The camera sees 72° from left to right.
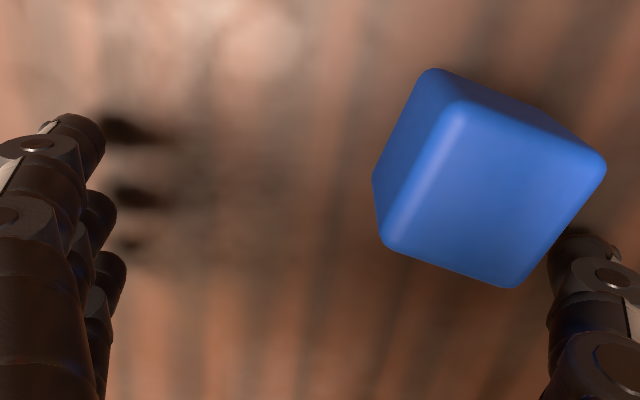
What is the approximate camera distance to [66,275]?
68 mm

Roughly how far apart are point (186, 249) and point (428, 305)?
91 mm

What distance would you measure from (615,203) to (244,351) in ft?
0.474

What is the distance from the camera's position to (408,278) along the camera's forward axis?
0.517ft

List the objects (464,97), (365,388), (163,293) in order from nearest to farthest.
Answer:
(464,97)
(163,293)
(365,388)

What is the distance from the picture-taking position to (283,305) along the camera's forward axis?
0.166m

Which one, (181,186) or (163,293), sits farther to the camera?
(163,293)

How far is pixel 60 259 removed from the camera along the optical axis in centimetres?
7.0

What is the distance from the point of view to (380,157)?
0.425ft

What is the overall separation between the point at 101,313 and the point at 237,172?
0.056 meters

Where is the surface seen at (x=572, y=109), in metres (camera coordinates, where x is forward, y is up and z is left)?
(0.126, 0.026, -0.073)

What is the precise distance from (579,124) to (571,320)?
0.198 feet

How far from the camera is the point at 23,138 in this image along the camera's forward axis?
102 millimetres

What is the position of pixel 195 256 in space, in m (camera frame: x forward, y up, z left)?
(0.157, -0.020, 0.045)

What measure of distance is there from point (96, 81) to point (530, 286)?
15.8cm

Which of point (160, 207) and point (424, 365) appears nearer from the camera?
point (160, 207)

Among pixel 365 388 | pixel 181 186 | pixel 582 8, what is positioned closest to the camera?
pixel 582 8

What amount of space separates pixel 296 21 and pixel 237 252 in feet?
0.262

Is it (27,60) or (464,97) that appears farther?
(27,60)

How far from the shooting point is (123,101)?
0.429 feet

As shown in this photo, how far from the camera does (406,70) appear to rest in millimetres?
123

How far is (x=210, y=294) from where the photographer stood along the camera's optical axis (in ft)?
0.542

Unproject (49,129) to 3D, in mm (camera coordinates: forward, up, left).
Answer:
(109, 18, 68)
